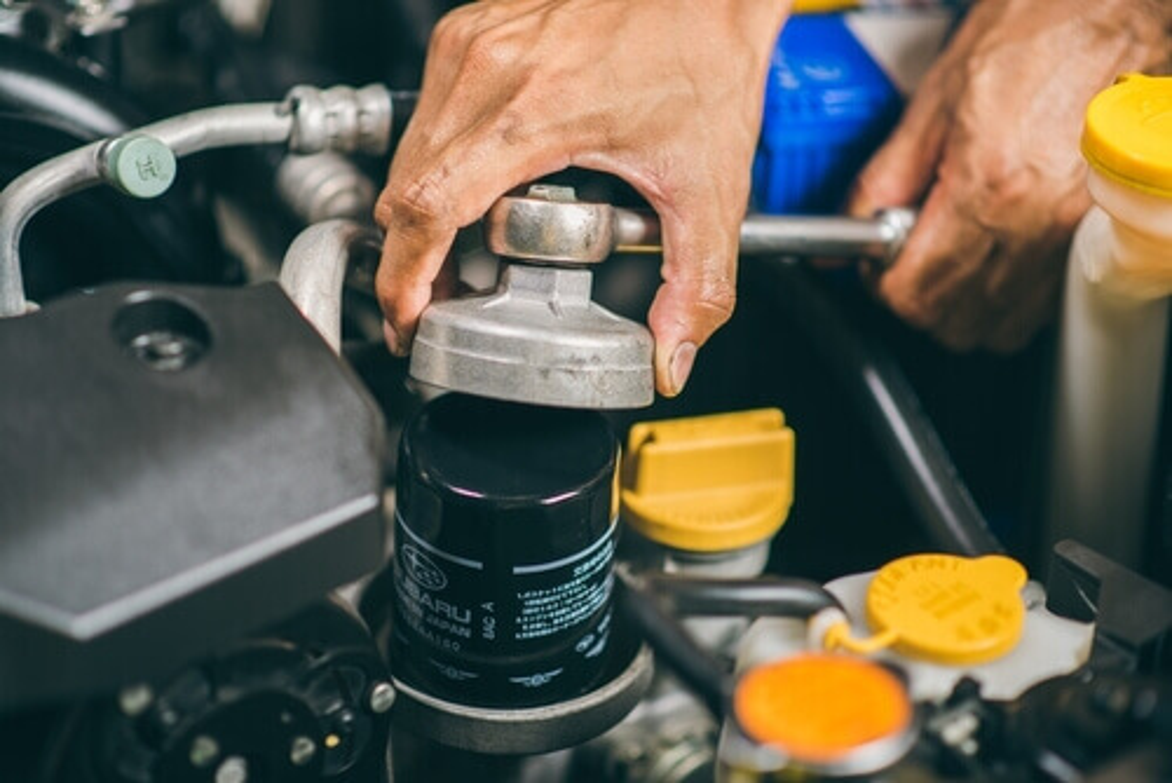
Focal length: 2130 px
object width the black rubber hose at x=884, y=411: 20 millimeters
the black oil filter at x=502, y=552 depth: 605 millimeters
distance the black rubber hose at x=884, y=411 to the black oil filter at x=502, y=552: 218 millimeters
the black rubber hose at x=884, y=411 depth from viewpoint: 774 millimeters
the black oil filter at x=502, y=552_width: 63 millimeters
